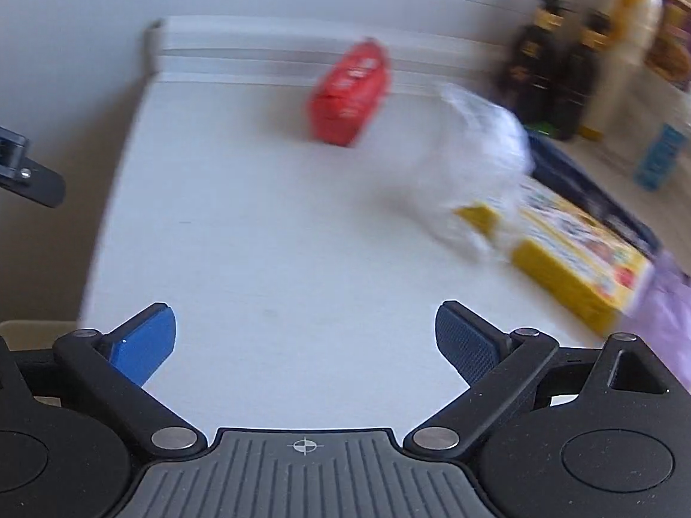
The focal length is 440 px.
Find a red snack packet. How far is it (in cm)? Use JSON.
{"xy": [349, 100], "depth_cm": 39.4}
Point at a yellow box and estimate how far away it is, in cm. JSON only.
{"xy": [576, 259], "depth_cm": 30.5}
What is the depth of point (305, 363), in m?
0.26
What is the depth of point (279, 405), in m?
0.24
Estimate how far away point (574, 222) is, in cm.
33.8
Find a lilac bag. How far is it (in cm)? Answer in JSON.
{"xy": [677, 324], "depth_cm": 24.2}
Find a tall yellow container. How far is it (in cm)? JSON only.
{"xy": [635, 26], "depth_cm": 37.0}
